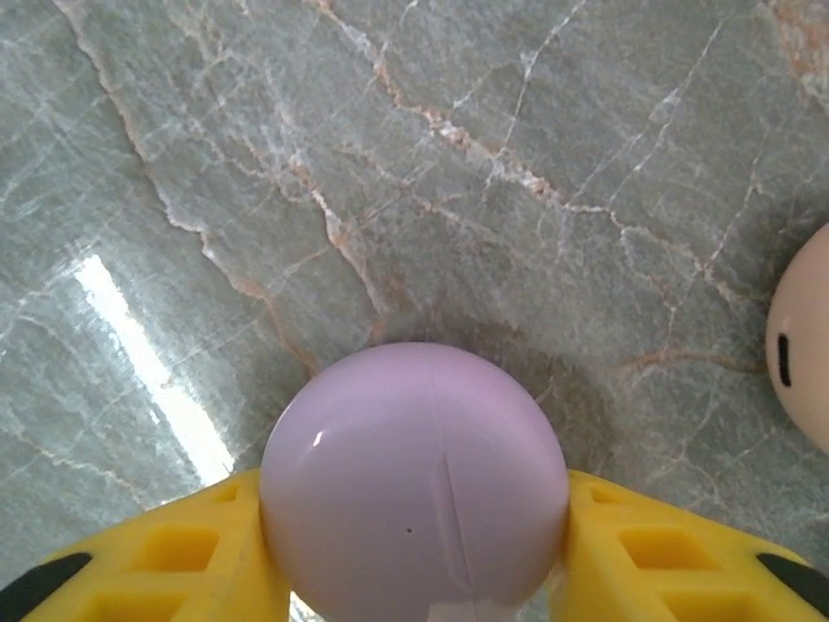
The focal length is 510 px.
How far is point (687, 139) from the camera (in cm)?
8.5
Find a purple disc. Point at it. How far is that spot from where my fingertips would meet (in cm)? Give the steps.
Where the fingertips would meet: pixel (421, 497), depth: about 9.3 cm
Purple disc: pixel (416, 491), depth: about 7.2 cm
Forward = object depth - fingertip depth = 7.2 - 9.3 = -2.1 cm
Right of the fingertips: about -0.1 cm
Down from the fingertips: about -0.9 cm
Total distance = sqrt(forward^2 + right^2 + down^2) = sqrt((-2.1)^2 + (-0.1)^2 + (-0.9)^2) = 2.3 cm
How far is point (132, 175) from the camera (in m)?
0.087
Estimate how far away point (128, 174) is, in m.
0.087
